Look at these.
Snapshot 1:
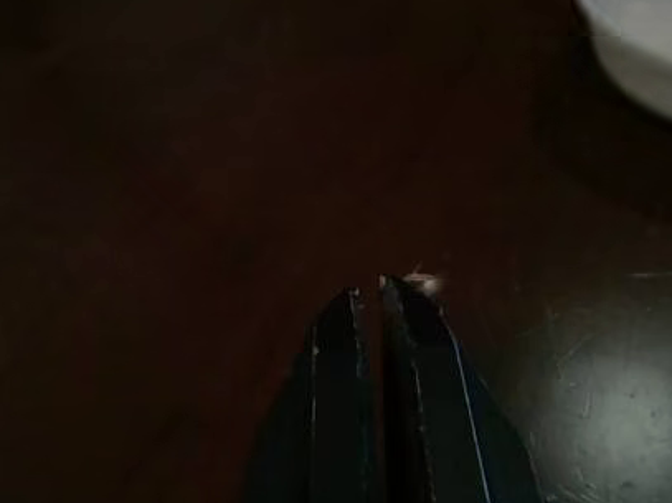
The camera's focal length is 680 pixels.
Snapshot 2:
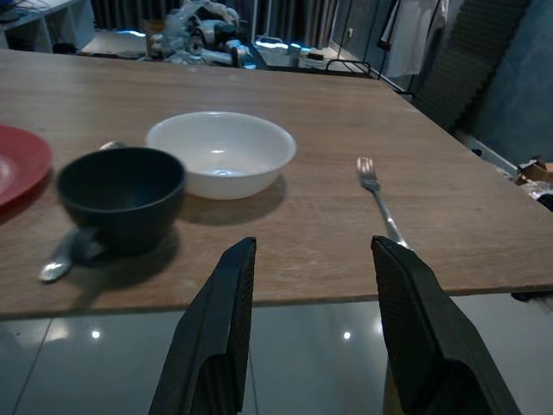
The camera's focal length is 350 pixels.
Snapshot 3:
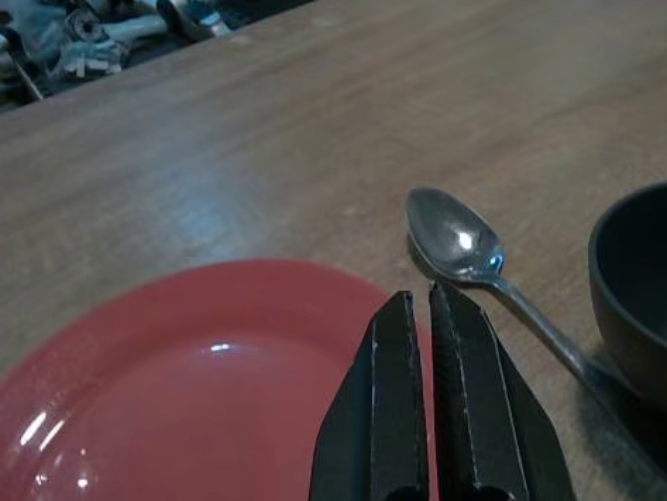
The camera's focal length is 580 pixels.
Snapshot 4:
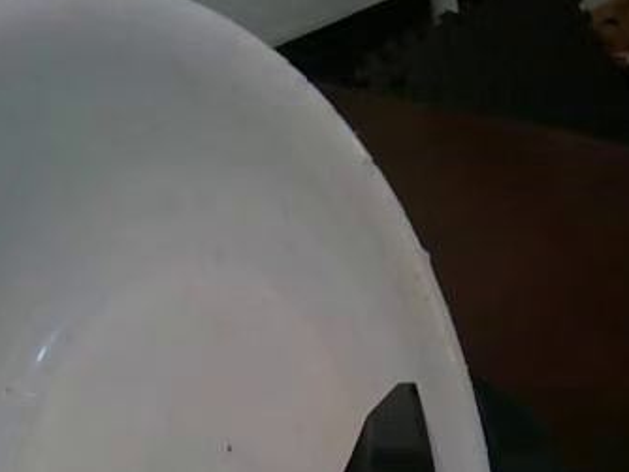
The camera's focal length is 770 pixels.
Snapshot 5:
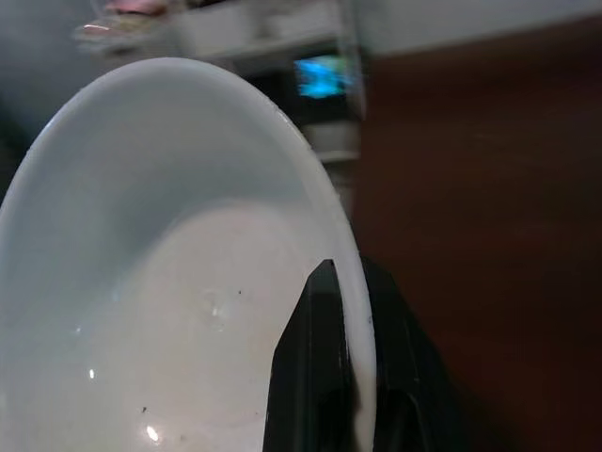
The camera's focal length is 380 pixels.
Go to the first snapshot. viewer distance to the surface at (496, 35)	30.4 cm.
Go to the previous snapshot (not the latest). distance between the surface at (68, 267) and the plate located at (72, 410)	2.8 cm.
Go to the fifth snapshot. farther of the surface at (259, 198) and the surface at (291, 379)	The surface at (259, 198).
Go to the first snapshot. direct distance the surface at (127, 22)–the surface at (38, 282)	17.9 cm.
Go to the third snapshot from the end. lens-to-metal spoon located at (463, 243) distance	27.4 cm.
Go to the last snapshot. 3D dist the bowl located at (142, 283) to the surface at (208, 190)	4.9 cm.
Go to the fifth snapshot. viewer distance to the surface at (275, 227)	12.2 cm.
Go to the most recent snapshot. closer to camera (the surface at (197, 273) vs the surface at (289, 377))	The surface at (289, 377).
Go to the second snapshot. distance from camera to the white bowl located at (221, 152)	42.1 cm.
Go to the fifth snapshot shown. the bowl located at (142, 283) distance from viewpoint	15.0 cm.
